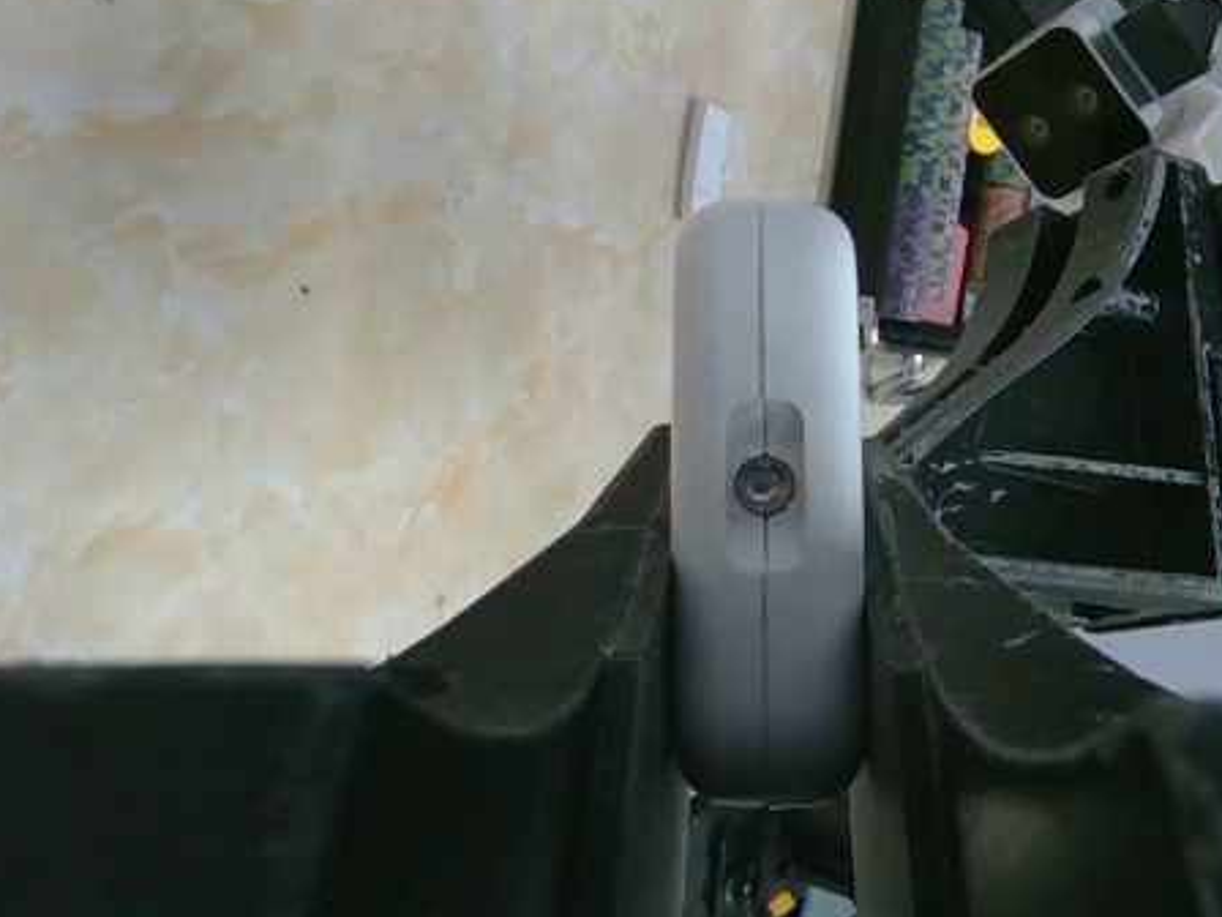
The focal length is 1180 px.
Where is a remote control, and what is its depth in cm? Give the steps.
Position in the image: (767, 312)
Edge pixels: (766, 200), (766, 801)
Span in pixels = 801 - 200 = 601 px
Real span ~ 5.1 cm
Distance from the camera = focal length * real span / span in pixels = 1180 * 5.1 / 601 = 10.0 cm
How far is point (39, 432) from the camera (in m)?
0.246
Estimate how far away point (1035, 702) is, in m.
0.071
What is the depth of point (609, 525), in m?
0.109
